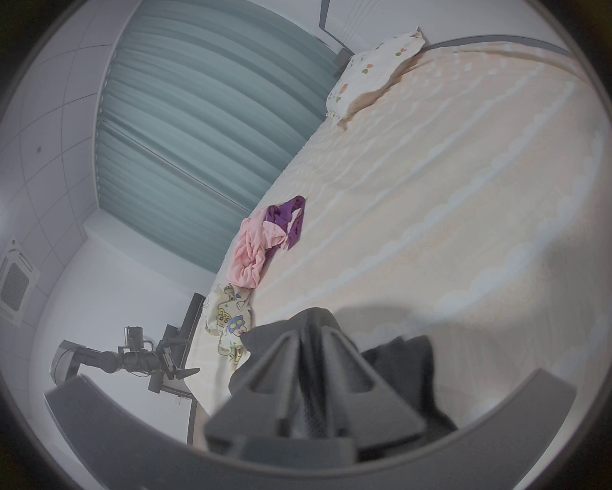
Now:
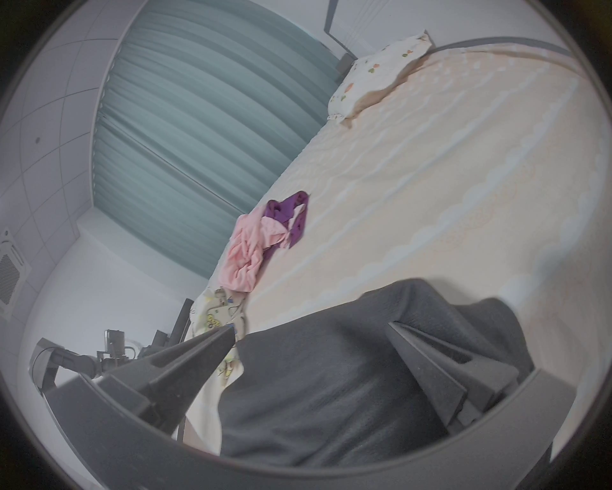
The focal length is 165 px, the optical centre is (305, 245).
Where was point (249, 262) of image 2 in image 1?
[253, 261]
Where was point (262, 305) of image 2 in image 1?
[265, 300]
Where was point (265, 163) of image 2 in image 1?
[266, 159]
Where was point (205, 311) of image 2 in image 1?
[216, 306]
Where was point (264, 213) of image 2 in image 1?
[265, 218]
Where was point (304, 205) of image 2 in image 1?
[301, 209]
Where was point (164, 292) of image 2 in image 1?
[173, 288]
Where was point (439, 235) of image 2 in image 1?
[400, 249]
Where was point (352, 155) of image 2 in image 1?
[344, 162]
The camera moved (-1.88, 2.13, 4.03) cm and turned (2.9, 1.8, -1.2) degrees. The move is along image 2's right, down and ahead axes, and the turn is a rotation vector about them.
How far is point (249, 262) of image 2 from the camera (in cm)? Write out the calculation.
Same point in image 1: (253, 261)
Lens distortion: small
Without the rotation = (253, 261) rotated by (-2.9, -1.8, 1.2) degrees = (246, 269)
Disparity in y = 269 - 262 = 7 px, too small to triangulate
Depth ≈ 39.0 cm
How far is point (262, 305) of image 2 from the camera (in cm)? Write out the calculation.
Same point in image 1: (265, 300)
Lens distortion: small
Without the rotation = (265, 300) rotated by (-2.9, -1.8, 1.2) degrees = (257, 309)
Disparity in x = 257 - 262 = -5 px, too small to triangulate
Depth ≈ 29.1 cm
